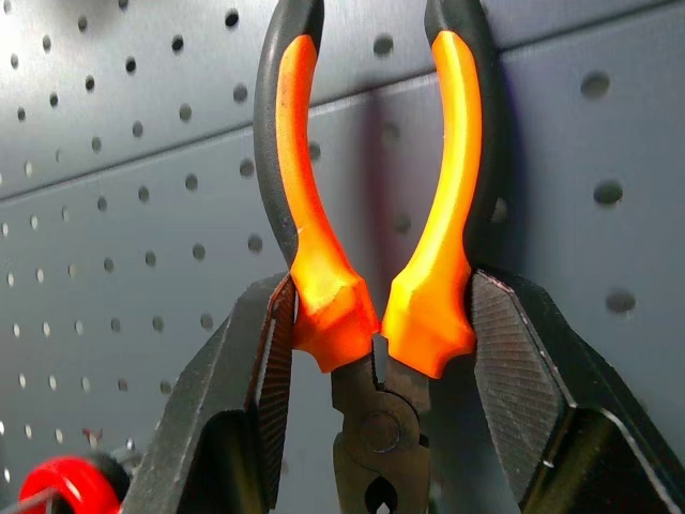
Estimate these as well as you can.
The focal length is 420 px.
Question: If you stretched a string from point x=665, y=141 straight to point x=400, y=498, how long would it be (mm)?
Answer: The distance is about 98 mm.

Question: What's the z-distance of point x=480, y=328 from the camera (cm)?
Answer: Somewhere near 8.5 cm.

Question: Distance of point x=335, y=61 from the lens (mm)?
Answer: That's 127 mm.

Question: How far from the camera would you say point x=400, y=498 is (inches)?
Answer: I'd say 3.4 in.

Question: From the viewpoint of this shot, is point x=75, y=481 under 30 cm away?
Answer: yes

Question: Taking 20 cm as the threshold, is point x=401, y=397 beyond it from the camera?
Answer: no

